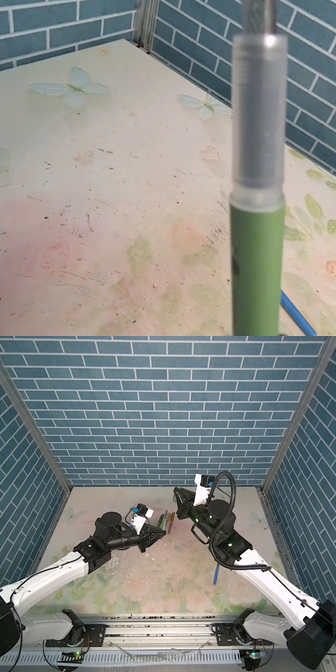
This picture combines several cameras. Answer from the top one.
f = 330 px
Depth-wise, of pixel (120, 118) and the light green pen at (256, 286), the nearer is the light green pen at (256, 286).
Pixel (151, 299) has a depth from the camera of 15.2 inches.
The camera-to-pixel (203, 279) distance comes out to 16.1 inches.
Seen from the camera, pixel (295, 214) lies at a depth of 20.0 inches.
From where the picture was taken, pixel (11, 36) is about 23.6 inches away.
